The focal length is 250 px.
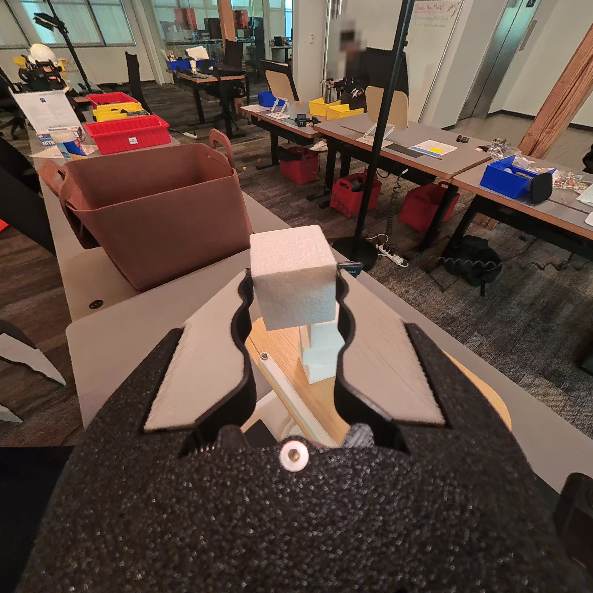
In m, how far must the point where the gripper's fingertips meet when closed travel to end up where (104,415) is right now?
0.111

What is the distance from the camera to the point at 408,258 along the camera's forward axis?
2.037 metres

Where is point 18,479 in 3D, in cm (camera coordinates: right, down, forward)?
(-38.4, 25.2, 34.3)

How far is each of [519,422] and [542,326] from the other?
1.616 meters

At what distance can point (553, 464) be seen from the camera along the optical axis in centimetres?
44.6

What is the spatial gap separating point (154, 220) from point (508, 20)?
667.1cm

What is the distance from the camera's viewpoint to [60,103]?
1.540 m

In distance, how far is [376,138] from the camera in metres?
1.396

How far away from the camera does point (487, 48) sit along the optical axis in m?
3.775

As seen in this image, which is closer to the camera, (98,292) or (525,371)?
(98,292)

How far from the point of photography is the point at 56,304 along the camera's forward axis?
1671 mm

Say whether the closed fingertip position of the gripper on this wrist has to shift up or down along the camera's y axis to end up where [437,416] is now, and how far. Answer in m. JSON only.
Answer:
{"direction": "down", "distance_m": 0.045}

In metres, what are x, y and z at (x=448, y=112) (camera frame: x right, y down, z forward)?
(2.575, -3.102, 4.203)

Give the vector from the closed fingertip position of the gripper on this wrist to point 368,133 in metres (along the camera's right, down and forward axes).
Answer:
(0.542, -1.201, 1.707)

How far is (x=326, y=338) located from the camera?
0.264m

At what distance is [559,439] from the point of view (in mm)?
474

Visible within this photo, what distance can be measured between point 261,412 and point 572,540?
437 mm

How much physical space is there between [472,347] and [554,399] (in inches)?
16.68

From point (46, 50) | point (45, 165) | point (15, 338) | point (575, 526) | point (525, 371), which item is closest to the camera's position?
point (575, 526)

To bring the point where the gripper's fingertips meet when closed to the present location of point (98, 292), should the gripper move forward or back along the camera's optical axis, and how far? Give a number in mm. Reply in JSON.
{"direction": "forward", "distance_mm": 590}

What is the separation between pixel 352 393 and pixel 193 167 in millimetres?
1050

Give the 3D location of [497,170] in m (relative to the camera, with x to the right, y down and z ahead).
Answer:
(1.024, -0.645, 1.268)

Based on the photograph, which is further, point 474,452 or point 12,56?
point 12,56

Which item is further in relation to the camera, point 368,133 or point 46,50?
point 46,50

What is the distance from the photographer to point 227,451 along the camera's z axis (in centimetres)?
5.3

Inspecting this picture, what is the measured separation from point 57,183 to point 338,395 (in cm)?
86.8

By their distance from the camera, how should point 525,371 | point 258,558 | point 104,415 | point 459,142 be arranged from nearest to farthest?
1. point 258,558
2. point 104,415
3. point 525,371
4. point 459,142
